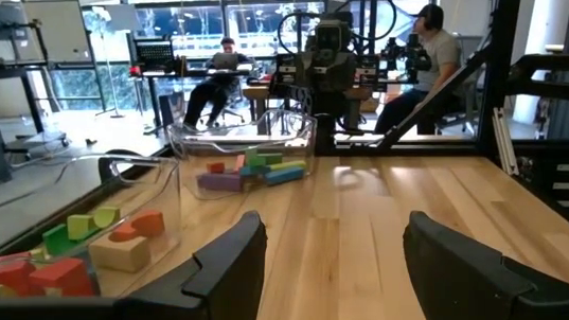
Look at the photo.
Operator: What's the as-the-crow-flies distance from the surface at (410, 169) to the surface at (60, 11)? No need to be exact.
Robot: About 397 cm.
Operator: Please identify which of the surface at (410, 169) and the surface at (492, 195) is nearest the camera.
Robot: The surface at (492, 195).
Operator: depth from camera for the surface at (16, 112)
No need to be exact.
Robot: About 388 cm.
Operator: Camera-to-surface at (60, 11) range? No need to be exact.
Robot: About 342 cm.
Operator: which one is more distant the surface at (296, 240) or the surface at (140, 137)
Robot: The surface at (140, 137).
